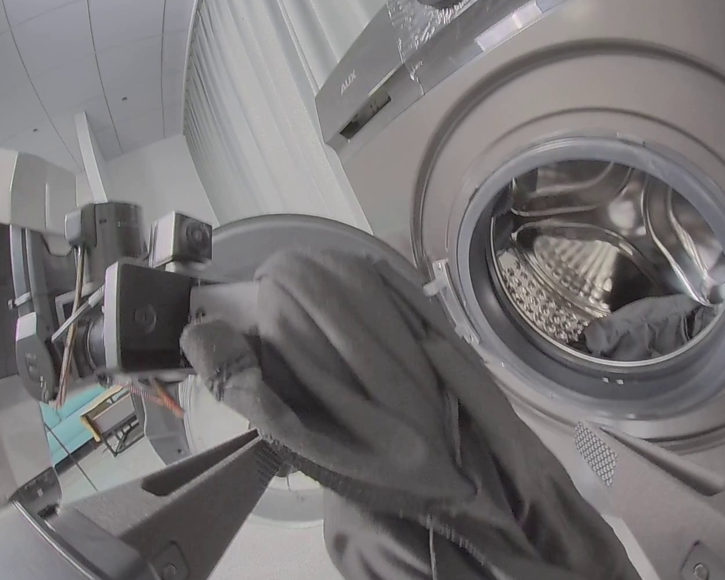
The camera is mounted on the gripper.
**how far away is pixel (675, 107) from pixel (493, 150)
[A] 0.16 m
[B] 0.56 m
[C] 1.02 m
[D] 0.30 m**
A

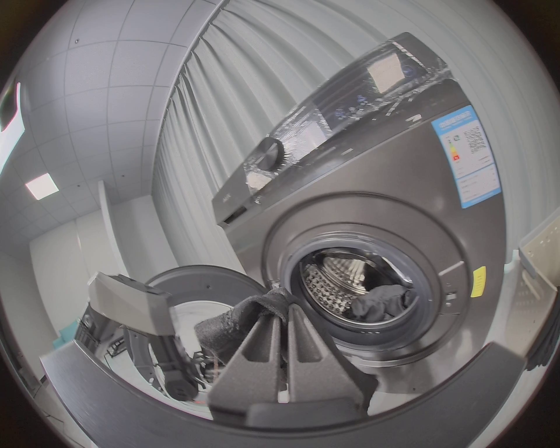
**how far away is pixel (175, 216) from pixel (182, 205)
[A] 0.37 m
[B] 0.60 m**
B

